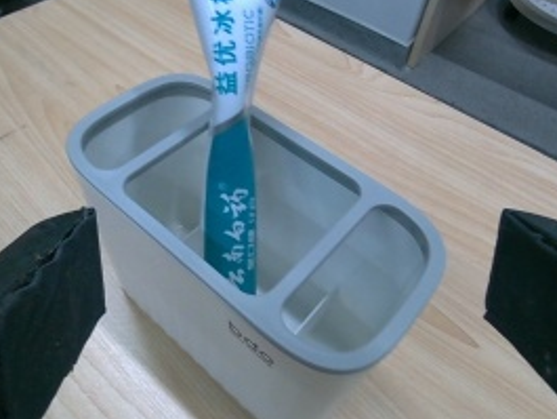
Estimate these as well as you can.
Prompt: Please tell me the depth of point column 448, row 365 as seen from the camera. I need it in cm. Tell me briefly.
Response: It's about 26.1 cm away.

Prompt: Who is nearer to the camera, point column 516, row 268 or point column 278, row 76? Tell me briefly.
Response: Point column 516, row 268 is closest.

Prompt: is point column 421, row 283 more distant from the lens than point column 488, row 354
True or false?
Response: False

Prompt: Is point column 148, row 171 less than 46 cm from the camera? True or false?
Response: True

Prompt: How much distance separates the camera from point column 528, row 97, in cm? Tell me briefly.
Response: It's about 141.8 cm away.

